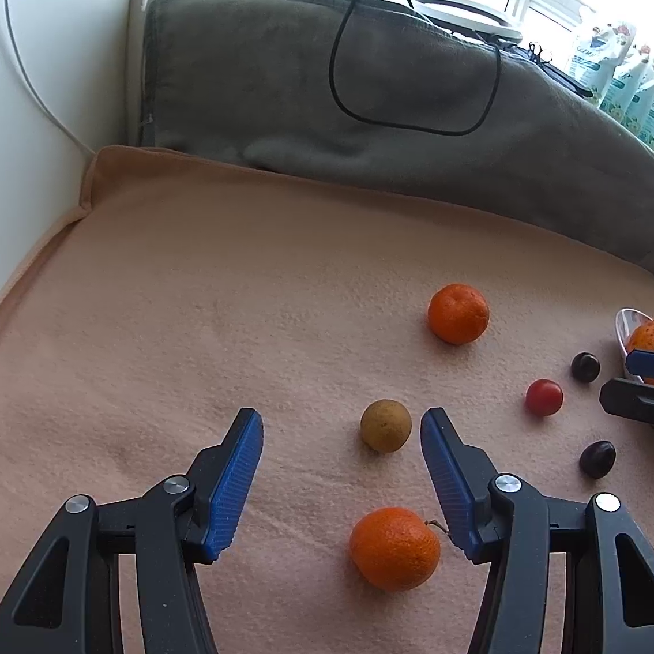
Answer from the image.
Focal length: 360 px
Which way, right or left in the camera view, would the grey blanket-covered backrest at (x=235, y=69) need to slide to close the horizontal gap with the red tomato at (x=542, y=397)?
Right.

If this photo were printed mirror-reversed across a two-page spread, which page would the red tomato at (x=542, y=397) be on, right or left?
Left.

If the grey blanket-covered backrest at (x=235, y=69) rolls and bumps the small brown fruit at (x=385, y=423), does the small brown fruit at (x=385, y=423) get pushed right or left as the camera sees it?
Right.

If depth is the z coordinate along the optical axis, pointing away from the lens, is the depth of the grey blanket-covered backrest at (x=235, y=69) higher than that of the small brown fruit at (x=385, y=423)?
Yes.

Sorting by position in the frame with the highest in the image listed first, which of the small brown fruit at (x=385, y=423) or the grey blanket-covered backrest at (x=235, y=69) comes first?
The grey blanket-covered backrest.

